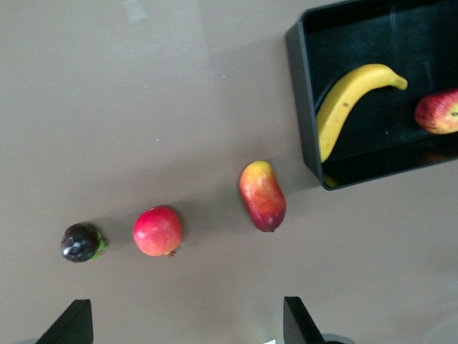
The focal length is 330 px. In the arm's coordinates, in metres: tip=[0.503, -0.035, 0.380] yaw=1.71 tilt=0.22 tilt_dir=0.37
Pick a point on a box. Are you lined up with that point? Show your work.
Box: at (308, 103)
Spot straight below the gripper: (191, 150)
Offset right in the picture ~ 0.159 m
Offset up in the picture ~ 0.078 m
Picture right, in the arm's axes = (cos(yaw), sin(yaw)) = (cos(1.71), sin(1.71)) = (-0.139, 0.990)
Picture up, in the arm's axes = (-sin(yaw), cos(yaw)) = (-0.990, -0.139)
Move = offset right * picture right + offset up * picture up = 0.159 * (-0.139, 0.990) + 0.078 * (-0.990, -0.139) = (-0.099, 0.147) m
Target = tip + move = (0.503, -0.035) + (-0.099, 0.147) = (0.404, 0.112) m
Length of the move = sqrt((-0.099)**2 + 0.147**2) = 0.177 m
Lined up (within 0.02 m)? 0.177 >= 0.02, so no
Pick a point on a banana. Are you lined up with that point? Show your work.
Banana: at (346, 106)
Spot straight below the gripper: (191, 150)
Offset right in the picture ~ 0.240 m
Offset up in the picture ~ 0.067 m
Picture right, in the arm's axes = (cos(yaw), sin(yaw)) = (cos(1.71), sin(1.71)) = (-0.139, 0.990)
Picture up, in the arm's axes = (-sin(yaw), cos(yaw)) = (-0.990, -0.139)
Move = offset right * picture right + offset up * picture up = 0.240 * (-0.139, 0.990) + 0.067 * (-0.990, -0.139) = (-0.100, 0.228) m
Target = tip + move = (0.503, -0.035) + (-0.100, 0.228) = (0.403, 0.193) m
Length of the move = sqrt((-0.100)**2 + 0.228**2) = 0.249 m
Lined up (within 0.02 m)? 0.249 >= 0.02, so no
